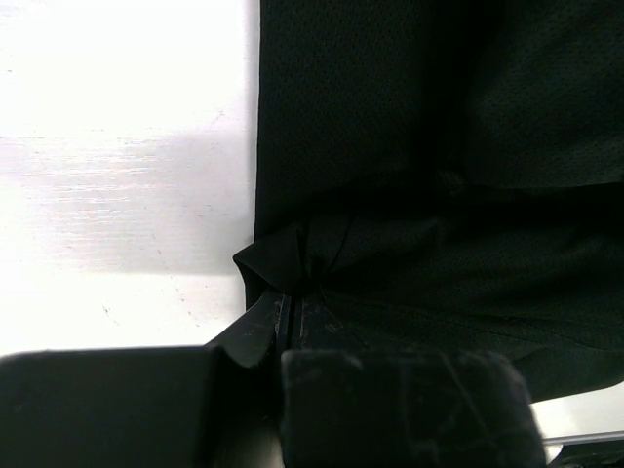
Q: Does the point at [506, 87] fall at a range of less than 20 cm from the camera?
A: yes
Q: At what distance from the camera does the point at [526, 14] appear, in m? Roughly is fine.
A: The depth of the point at [526, 14] is 0.09 m.
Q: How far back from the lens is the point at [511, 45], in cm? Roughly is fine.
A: The range from the camera to the point at [511, 45] is 9 cm.
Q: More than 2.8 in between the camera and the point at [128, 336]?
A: yes
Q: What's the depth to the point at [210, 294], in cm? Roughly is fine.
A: From the viewpoint of this photo, the point at [210, 294] is 16 cm away.
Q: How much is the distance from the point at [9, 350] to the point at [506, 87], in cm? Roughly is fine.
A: The actual distance between the point at [9, 350] and the point at [506, 87] is close to 21 cm.
